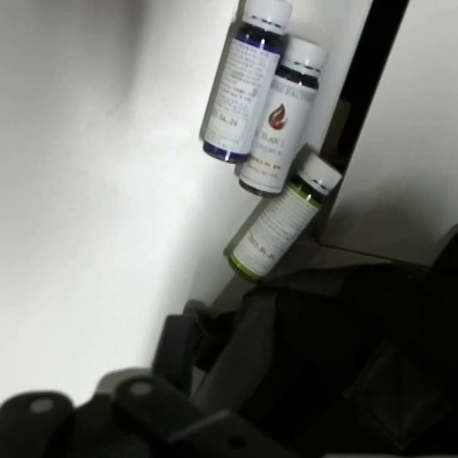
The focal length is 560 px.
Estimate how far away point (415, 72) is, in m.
0.30
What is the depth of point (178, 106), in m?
0.29
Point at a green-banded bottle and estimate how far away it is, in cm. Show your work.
Position in the image: (282, 224)
Endpoints: (239, 272), (328, 165)
Apparent span = sqrt((328 - 239)**2 + (272 - 165)**2) = 139 px
Real span ~ 7.7 cm
Distance from the camera = focal length * real span / apparent span = 560 * 7.7 / 139 = 31.0 cm
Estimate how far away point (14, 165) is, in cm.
29.1
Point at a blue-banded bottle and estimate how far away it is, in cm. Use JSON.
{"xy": [243, 90], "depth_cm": 26.8}
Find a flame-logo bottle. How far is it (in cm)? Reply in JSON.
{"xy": [284, 129], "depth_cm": 27.8}
